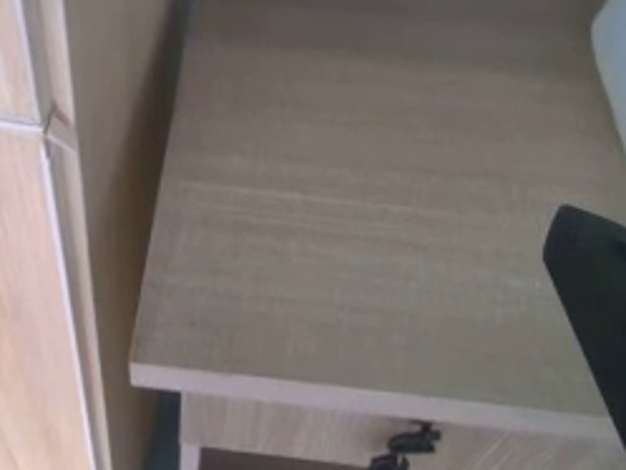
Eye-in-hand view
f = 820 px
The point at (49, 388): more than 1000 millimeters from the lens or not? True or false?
false
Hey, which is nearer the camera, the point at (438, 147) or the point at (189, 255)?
I'd say the point at (189, 255).
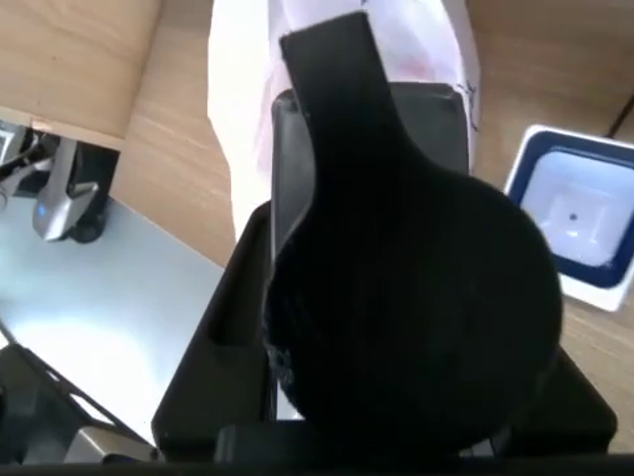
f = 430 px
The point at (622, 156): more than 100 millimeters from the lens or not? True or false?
true
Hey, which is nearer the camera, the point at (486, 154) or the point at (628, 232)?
I'd say the point at (628, 232).
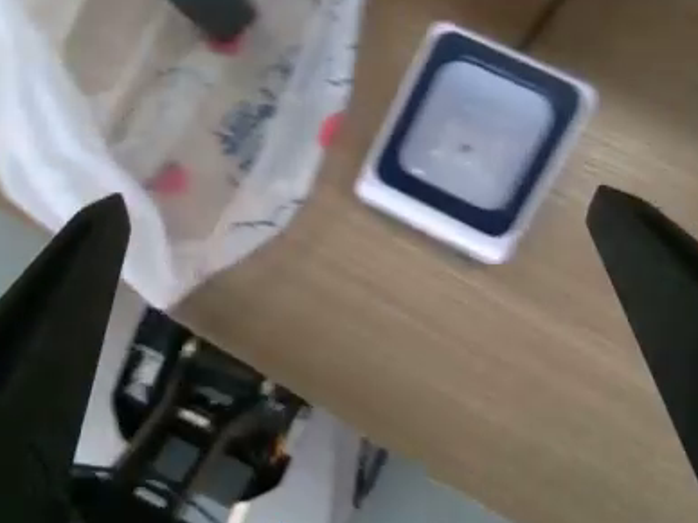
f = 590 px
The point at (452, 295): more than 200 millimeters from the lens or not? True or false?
true
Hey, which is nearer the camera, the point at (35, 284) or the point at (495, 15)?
I'd say the point at (35, 284).
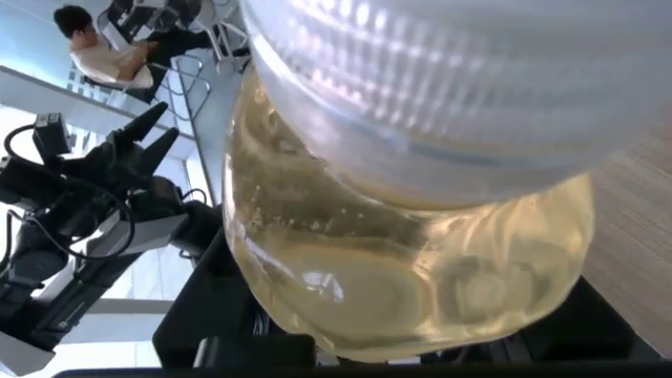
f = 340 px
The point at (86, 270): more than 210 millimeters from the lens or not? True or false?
true
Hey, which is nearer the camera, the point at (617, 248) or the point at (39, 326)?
I'd say the point at (617, 248).
